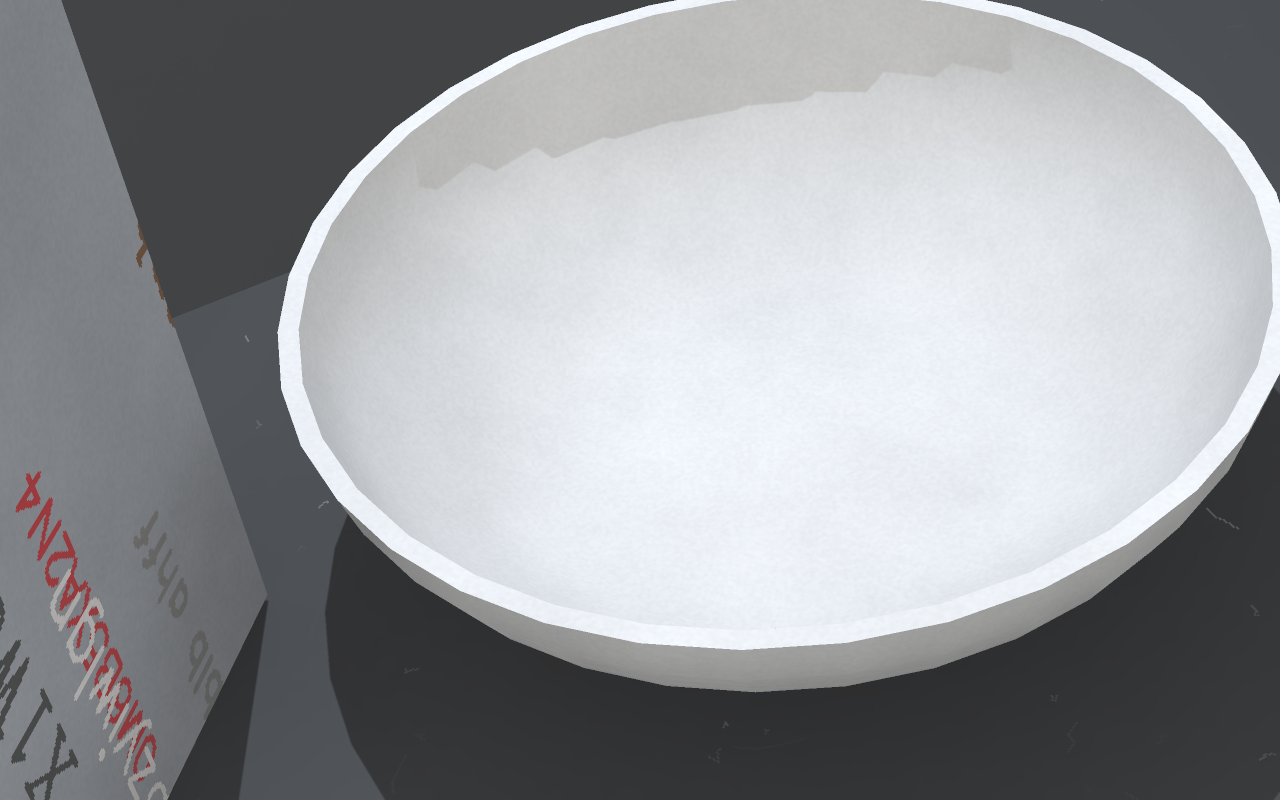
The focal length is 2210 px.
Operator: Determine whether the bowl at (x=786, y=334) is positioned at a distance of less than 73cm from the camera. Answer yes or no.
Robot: Yes
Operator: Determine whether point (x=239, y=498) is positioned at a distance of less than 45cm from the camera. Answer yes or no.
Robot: Yes
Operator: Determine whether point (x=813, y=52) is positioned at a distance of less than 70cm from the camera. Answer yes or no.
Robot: Yes
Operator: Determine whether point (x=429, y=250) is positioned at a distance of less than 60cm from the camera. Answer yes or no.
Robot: Yes
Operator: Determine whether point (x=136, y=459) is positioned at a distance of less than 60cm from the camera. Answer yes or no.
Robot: Yes
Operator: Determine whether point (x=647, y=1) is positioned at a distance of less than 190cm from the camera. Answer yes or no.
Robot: Yes
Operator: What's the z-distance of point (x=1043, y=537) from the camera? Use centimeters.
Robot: 30.8cm
